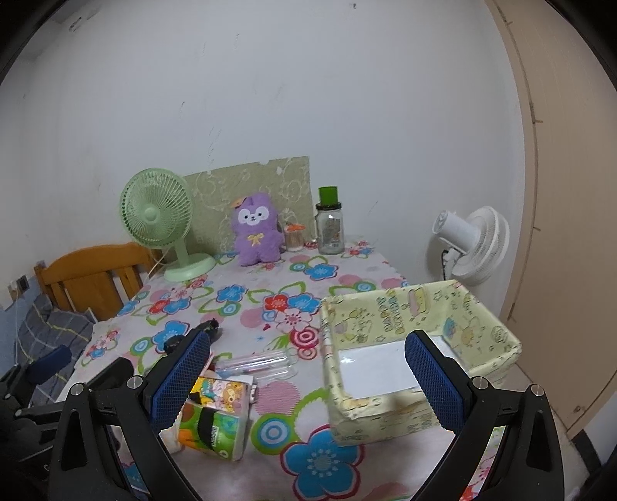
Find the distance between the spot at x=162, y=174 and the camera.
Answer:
470 mm or so.
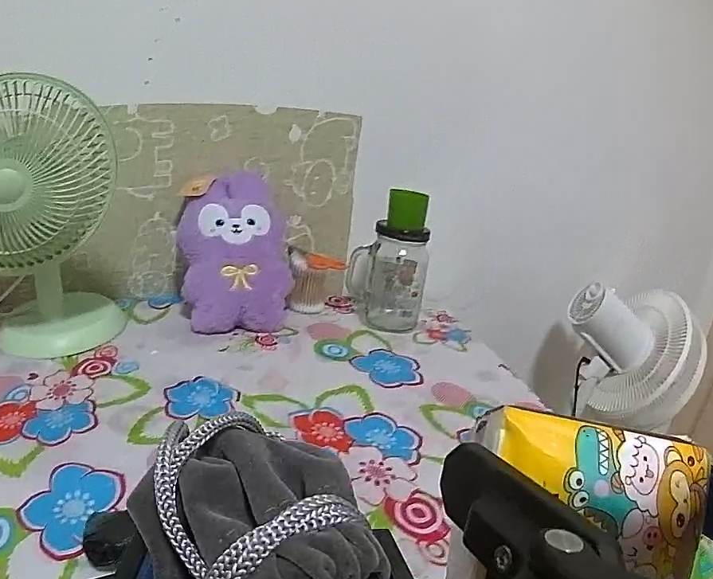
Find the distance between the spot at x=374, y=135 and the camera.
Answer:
723 mm or so.
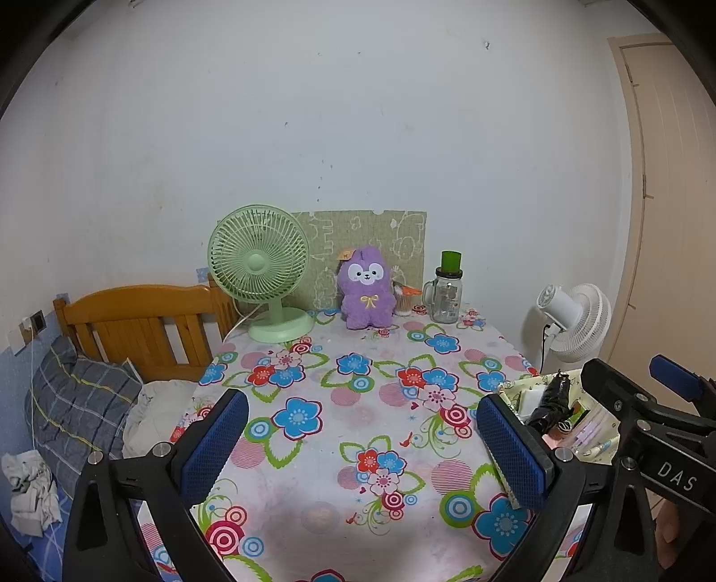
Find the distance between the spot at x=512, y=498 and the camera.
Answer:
249 mm or so.
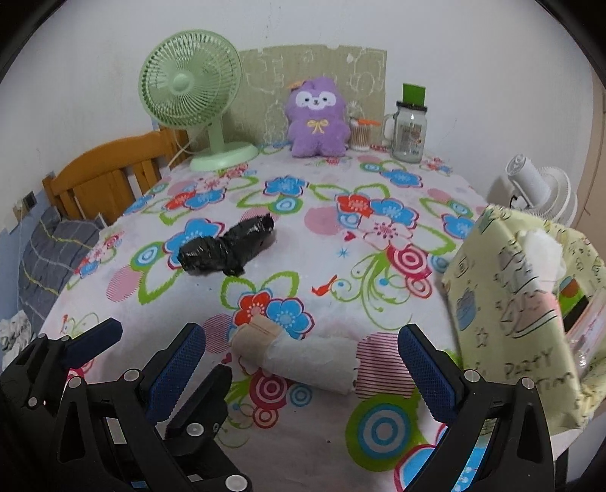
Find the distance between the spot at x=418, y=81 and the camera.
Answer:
426 mm or so.
